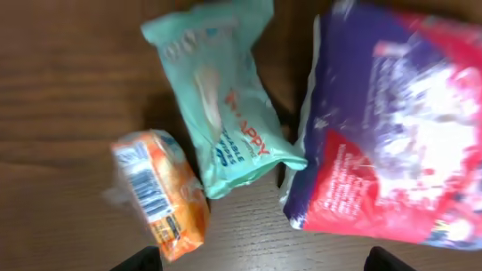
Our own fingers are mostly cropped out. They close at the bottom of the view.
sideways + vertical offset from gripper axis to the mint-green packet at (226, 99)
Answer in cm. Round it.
Left 2 centimetres, up 3 centimetres
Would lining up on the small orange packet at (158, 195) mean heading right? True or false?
False
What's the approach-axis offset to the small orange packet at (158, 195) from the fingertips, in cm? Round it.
7 centimetres
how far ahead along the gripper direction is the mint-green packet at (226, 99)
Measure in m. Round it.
0.09 metres
